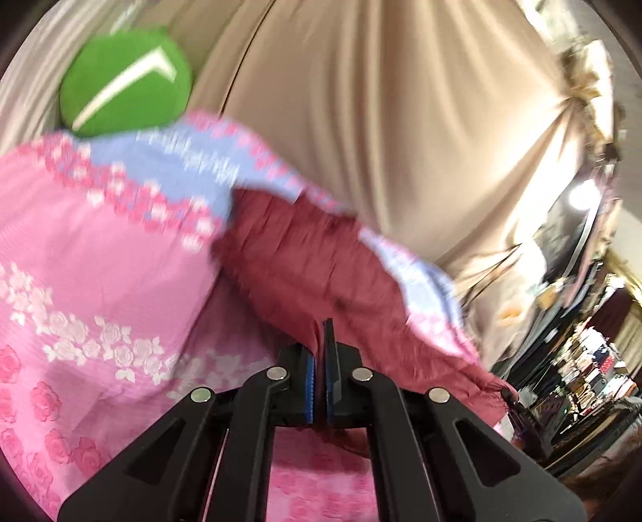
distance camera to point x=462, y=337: 87cm.
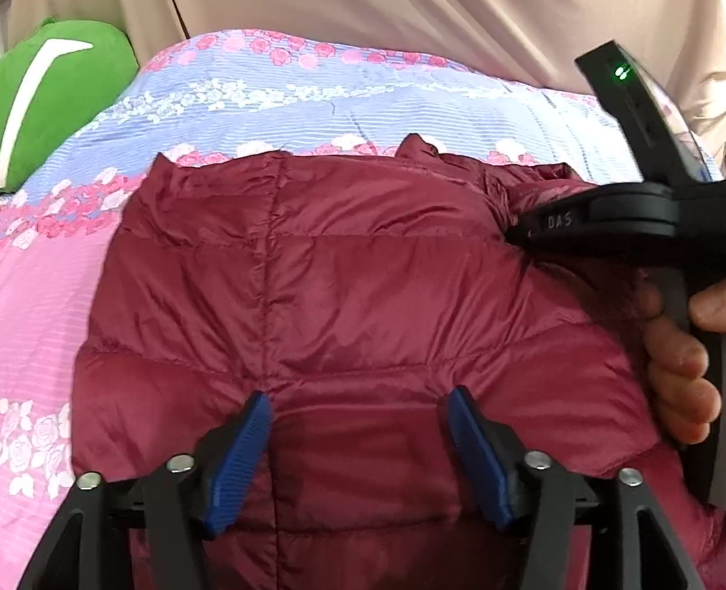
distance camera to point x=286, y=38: 45cm.
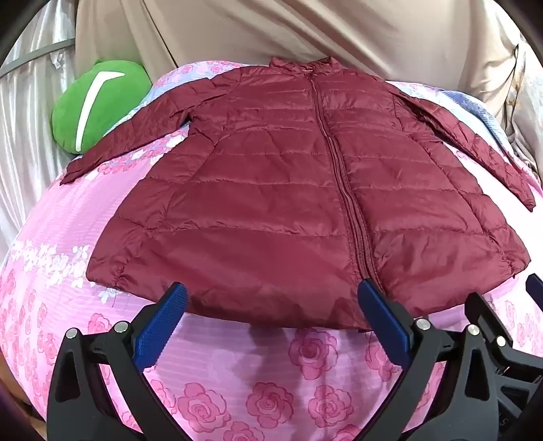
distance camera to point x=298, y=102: 42cm.
